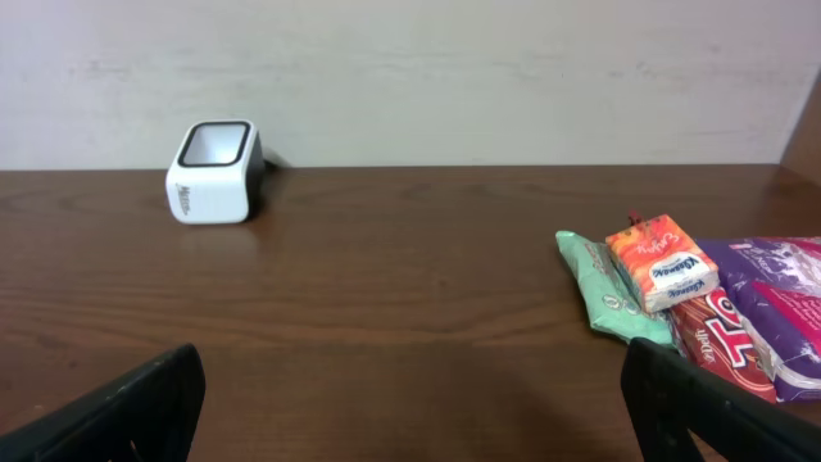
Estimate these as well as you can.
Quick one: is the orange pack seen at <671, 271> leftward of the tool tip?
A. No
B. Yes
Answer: A. No
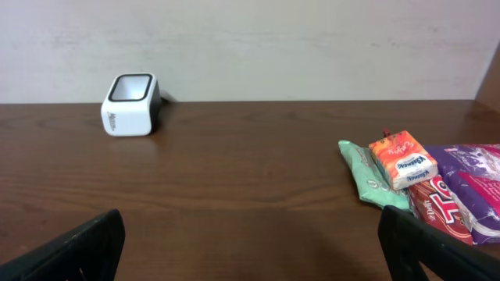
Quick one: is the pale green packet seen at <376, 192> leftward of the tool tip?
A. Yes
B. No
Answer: B. No
